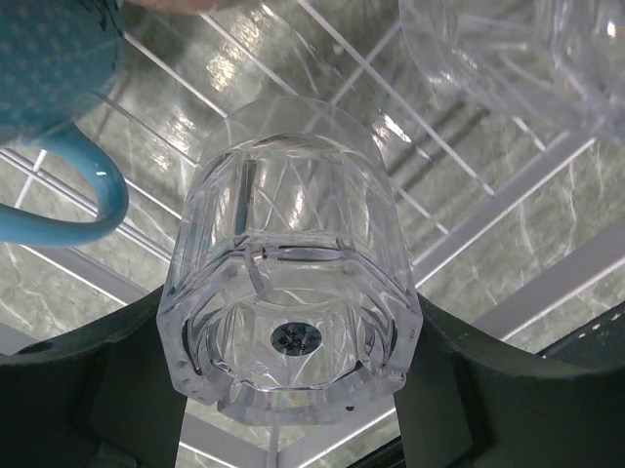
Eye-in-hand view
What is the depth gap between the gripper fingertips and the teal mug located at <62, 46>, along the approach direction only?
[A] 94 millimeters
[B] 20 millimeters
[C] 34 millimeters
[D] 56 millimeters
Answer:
C
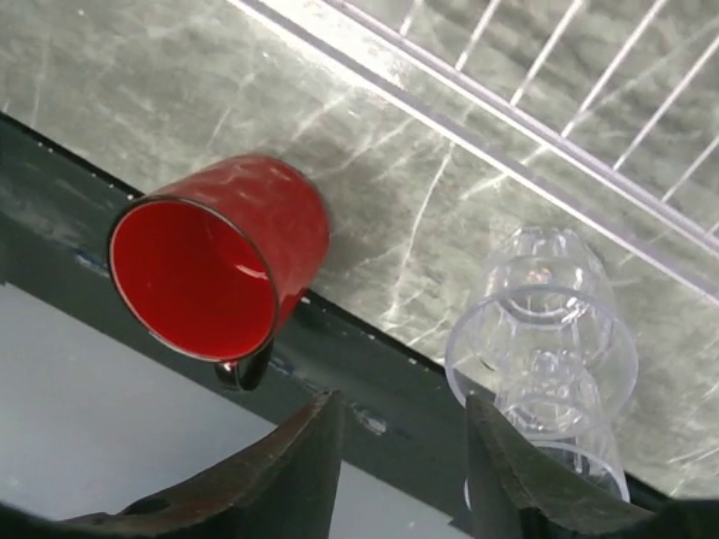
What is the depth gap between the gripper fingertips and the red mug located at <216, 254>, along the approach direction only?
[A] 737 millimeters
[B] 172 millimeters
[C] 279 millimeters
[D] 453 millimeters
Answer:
B
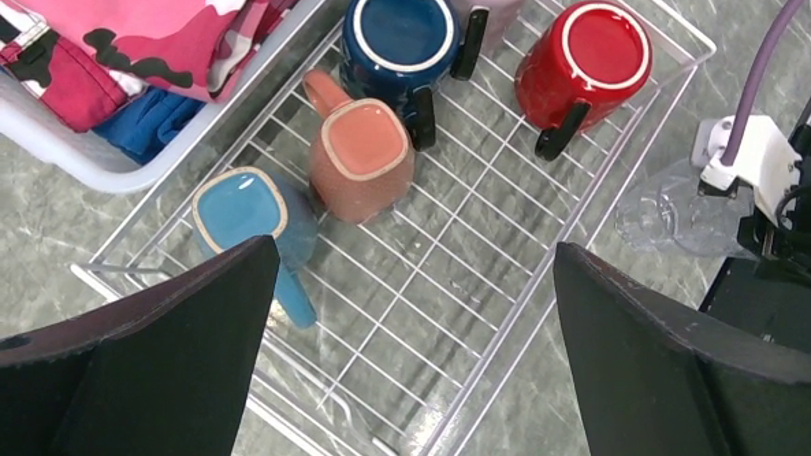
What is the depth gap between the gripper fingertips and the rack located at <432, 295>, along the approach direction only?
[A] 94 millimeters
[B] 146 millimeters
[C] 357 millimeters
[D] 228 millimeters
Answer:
B
